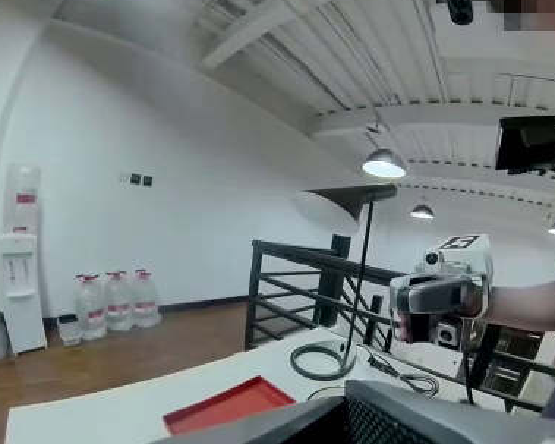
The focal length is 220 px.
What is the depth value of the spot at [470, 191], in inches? 142.6 inches
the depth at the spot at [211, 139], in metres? 2.691 metres
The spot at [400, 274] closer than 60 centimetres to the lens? No
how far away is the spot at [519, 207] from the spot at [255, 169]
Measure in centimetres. 489.5 centimetres
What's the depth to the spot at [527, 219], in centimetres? 263.4 centimetres
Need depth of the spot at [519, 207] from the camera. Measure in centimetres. 281.3 centimetres
